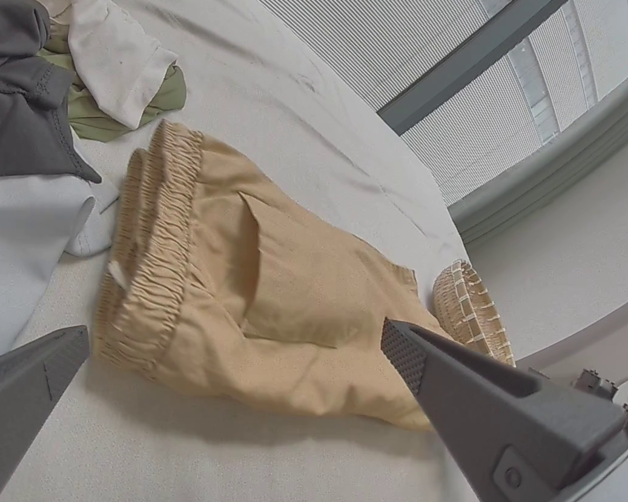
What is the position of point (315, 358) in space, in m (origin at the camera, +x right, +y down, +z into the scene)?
(0.003, 0.079, 0.237)

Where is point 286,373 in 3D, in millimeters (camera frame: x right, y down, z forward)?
(-15, 79, 205)

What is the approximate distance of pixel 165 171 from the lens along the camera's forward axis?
0.175 metres

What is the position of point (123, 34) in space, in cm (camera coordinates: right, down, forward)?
(-14.8, -17.2, 18.0)

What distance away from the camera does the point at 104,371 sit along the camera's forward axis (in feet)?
0.483

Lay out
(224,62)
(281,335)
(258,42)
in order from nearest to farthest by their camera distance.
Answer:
(281,335)
(224,62)
(258,42)

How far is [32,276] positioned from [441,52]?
5.196 feet

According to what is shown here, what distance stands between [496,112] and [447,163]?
360 millimetres

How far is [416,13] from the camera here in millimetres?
1052

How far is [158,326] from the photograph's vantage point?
138mm

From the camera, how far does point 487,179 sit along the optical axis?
1751 millimetres

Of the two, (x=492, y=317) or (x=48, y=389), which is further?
(x=492, y=317)

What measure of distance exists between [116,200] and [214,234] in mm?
75

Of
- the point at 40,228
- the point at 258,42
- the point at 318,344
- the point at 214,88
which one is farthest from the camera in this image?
the point at 258,42

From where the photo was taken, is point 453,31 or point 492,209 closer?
point 453,31

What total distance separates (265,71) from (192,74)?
0.205 meters

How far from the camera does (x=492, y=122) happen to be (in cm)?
143.1

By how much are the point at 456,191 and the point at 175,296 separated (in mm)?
1863

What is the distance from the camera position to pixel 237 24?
495 millimetres

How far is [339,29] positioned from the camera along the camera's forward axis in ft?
3.454

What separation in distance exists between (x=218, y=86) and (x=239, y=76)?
7.2 centimetres

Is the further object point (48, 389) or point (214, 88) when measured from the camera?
point (214, 88)

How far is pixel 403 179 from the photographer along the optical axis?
891 millimetres
